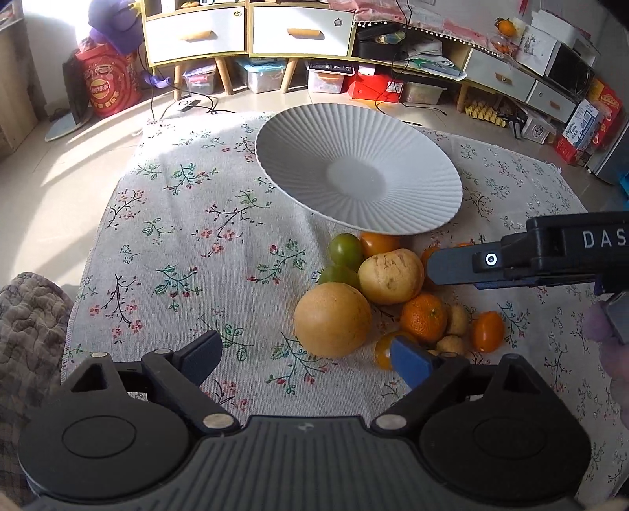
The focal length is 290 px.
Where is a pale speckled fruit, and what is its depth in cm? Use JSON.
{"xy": [390, 277], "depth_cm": 19.1}
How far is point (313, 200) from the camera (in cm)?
23.2
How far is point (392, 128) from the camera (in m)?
0.313
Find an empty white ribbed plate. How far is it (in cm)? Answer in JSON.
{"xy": [360, 181], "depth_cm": 29.0}
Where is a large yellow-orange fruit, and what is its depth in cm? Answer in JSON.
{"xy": [332, 320], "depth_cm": 17.0}
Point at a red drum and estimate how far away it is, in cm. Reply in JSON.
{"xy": [107, 84], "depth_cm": 80.3}
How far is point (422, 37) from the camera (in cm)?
85.6
